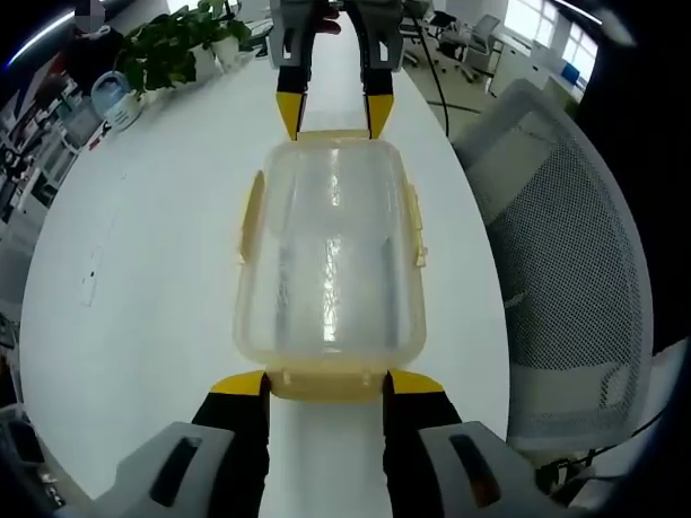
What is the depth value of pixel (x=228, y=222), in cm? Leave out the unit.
26.3
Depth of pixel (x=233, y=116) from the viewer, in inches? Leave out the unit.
14.2
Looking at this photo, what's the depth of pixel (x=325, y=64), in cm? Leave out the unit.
45.2
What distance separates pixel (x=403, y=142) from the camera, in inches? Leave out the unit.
12.6
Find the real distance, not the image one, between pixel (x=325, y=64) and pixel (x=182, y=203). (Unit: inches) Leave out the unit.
18.9
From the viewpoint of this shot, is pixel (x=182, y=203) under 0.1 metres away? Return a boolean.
False
